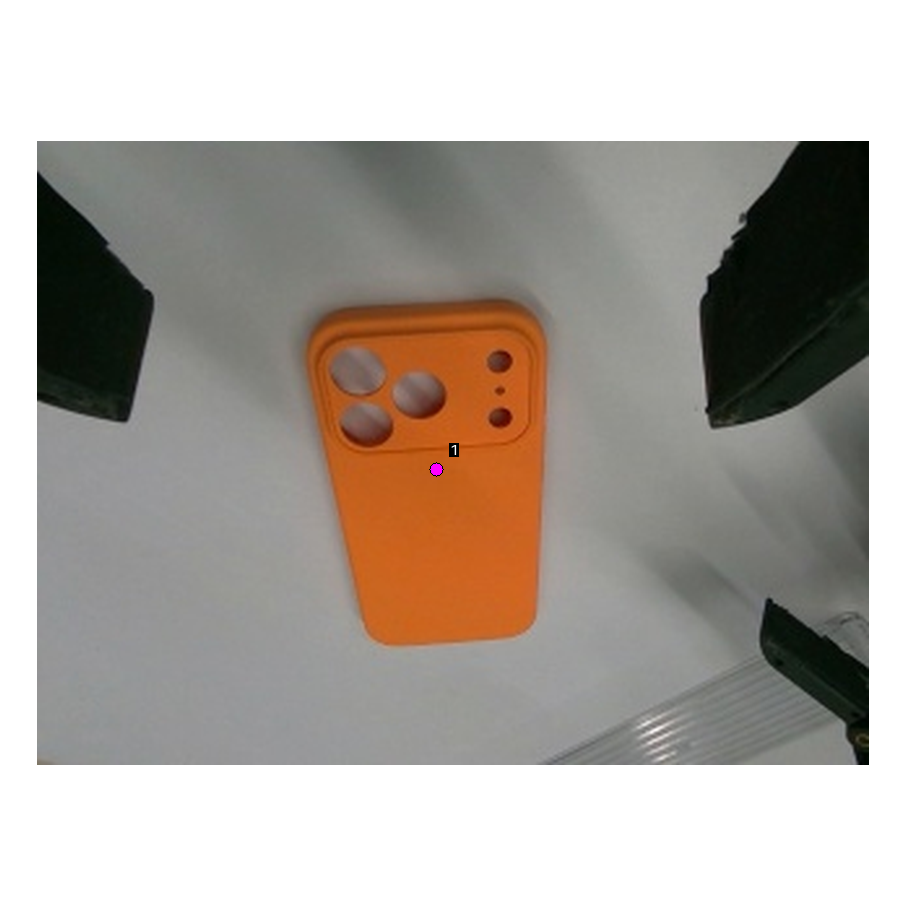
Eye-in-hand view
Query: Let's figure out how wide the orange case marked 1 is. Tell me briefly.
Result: To grasp the orange case marked 1, the gripper must open about 7 cm.
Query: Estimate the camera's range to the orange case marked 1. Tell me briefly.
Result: In camera coordinates, the orange case marked 1 has a depth of 20 cm.
